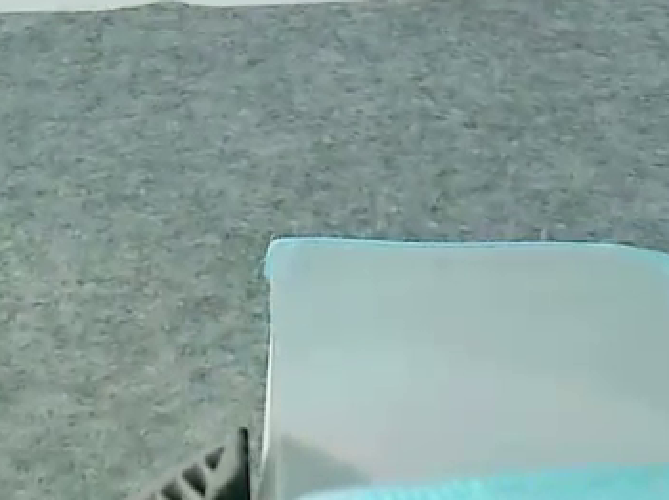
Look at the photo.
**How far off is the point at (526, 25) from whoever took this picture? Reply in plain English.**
From the viewpoint of this photo, the point at (526, 25) is 37 centimetres away.

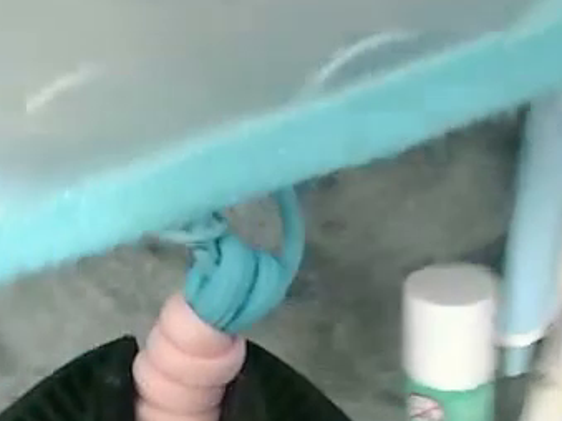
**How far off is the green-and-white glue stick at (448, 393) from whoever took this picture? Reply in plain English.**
From the viewpoint of this photo, the green-and-white glue stick at (448, 393) is 17 centimetres away.

